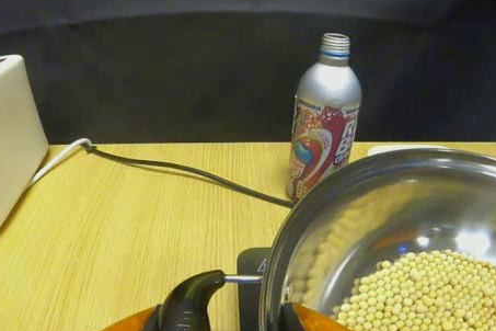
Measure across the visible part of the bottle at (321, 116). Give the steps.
Actual size ≈ 5.5 cm
Edges: (295, 114), (356, 120)
Size in the image = sqrt((356 - 295)^2 + (120 - 114)^2) = 61 px
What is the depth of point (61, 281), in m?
0.26
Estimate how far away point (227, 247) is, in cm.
29.9
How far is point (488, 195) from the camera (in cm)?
20.7
